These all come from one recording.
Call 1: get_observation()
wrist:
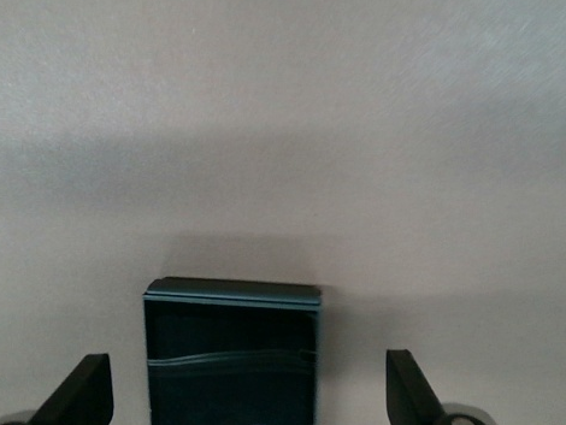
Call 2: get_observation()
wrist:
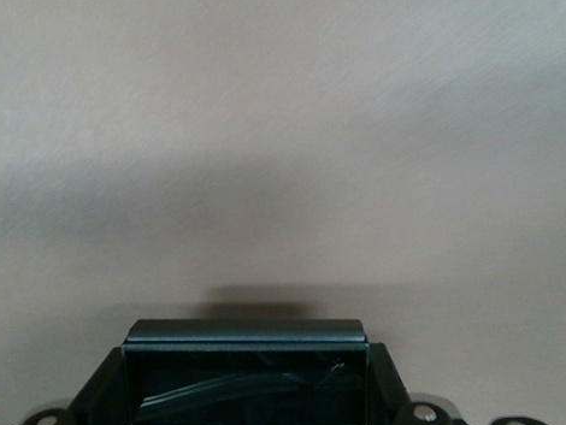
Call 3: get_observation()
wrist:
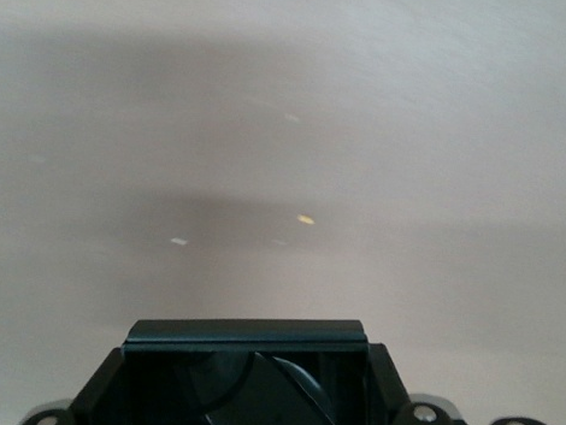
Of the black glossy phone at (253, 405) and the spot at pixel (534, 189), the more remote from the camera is the spot at pixel (534, 189).
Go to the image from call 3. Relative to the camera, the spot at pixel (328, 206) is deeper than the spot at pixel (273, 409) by 14.4 cm.
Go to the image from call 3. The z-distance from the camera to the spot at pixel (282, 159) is 27.8 cm.
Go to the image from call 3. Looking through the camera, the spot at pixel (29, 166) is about 28.2 cm away.
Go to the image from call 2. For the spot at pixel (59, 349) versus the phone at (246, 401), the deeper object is the spot at pixel (59, 349).
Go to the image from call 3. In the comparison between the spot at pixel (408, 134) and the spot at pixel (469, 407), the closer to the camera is the spot at pixel (408, 134).
